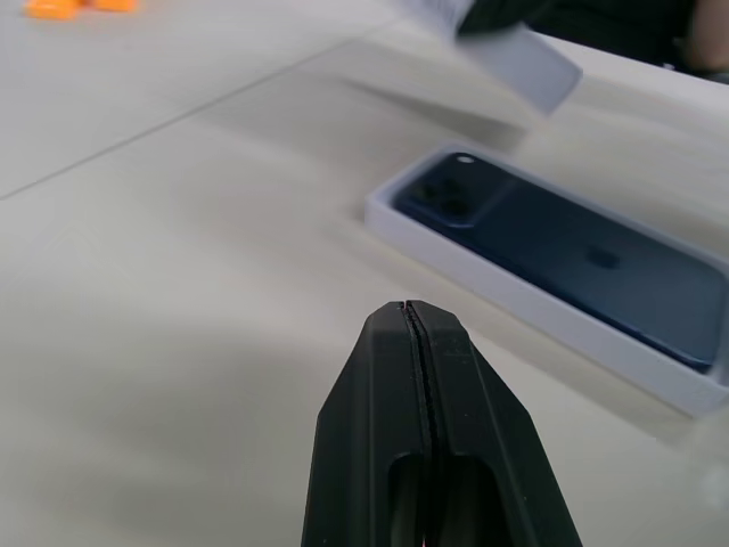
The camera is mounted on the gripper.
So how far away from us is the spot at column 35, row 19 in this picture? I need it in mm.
352
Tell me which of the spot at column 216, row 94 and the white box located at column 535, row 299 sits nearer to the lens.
white box located at column 535, row 299
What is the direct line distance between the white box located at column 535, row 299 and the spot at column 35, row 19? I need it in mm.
428
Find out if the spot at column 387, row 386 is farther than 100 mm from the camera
nope
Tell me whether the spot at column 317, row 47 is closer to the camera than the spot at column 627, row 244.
nope
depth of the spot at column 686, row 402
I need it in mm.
176
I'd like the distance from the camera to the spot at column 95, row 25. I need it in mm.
357
